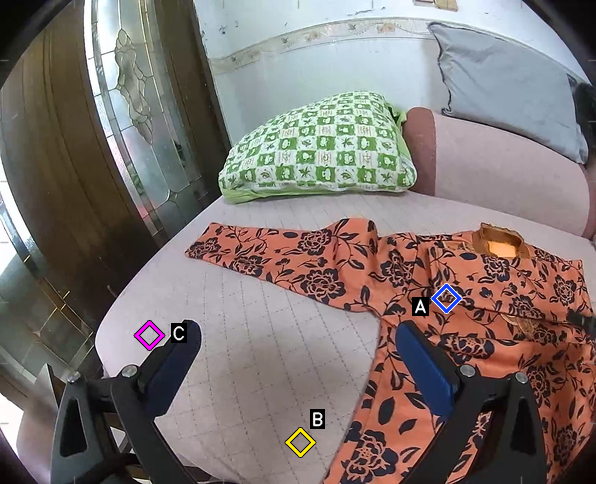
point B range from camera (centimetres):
19.0
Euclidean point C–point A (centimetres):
49.4
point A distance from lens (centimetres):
28.3
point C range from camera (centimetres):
33.2
